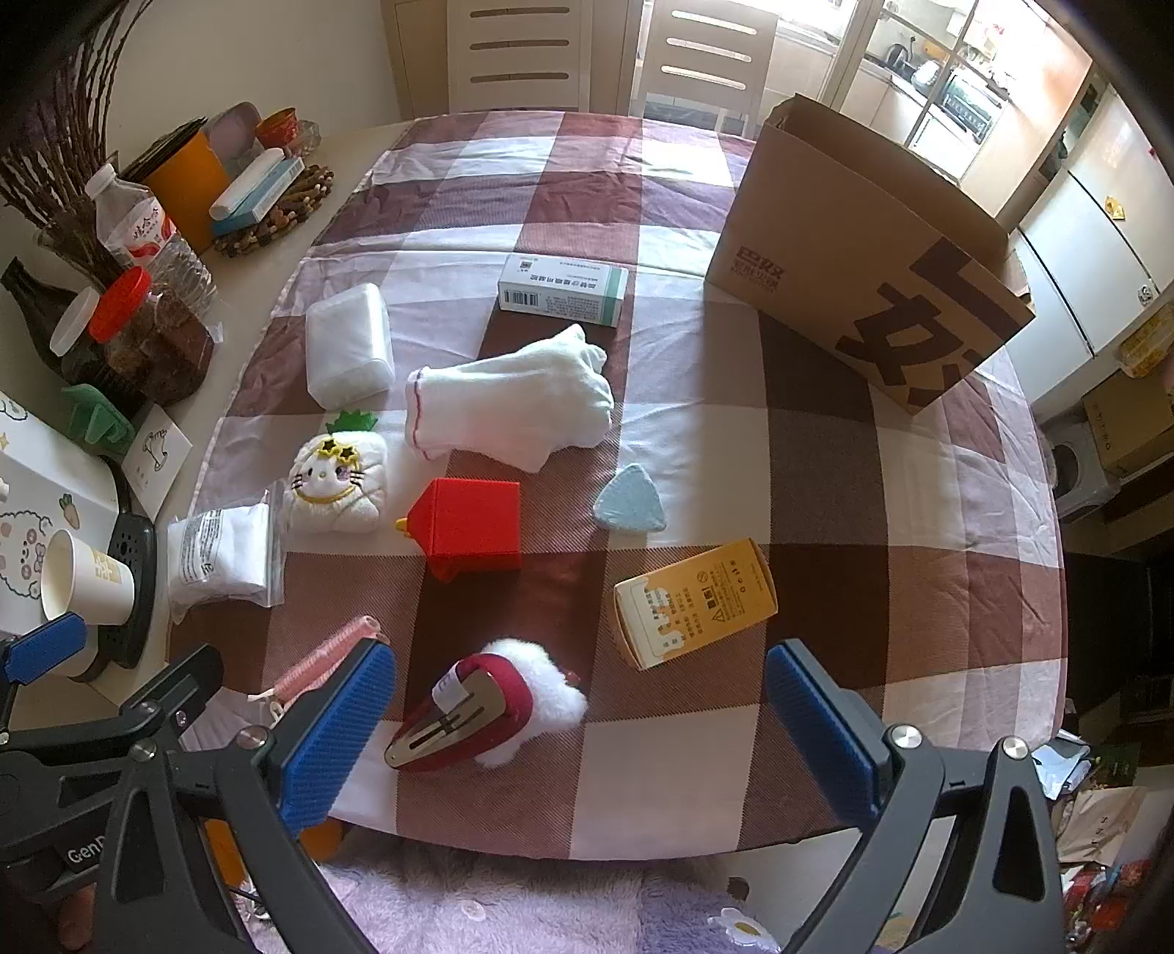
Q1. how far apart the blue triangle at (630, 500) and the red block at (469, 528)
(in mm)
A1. roughly 92 millimetres

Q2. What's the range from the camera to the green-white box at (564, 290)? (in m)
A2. roughly 0.294 metres

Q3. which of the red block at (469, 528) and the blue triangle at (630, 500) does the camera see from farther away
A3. the blue triangle

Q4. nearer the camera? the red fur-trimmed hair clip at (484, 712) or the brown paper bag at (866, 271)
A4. the red fur-trimmed hair clip

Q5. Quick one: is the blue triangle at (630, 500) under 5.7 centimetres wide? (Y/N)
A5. Y

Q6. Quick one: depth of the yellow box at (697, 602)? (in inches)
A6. roughly 8.6 inches

